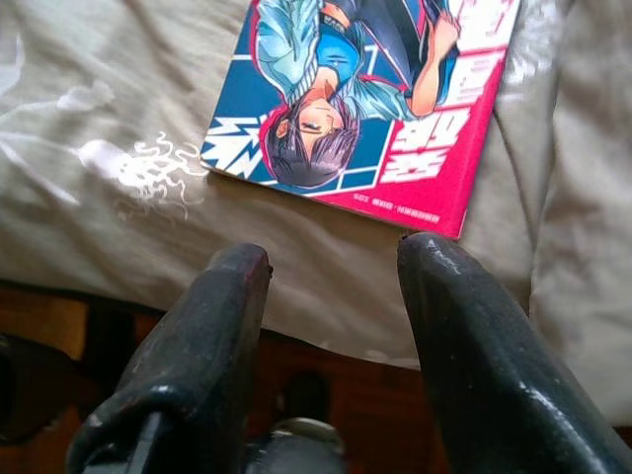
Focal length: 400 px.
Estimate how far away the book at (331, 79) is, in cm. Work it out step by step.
Physical size ≈ 14.6 cm
Edge pixels: (234, 54), (488, 120)
Apparent size = √((488 − 234)² + (120 − 54)²) = 262 px
Depth = focal length × physical size / apparent size = 400 × 14.6 / 262 = 22.3 cm
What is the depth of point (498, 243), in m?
0.212
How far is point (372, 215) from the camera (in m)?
0.214
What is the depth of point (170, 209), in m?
0.233
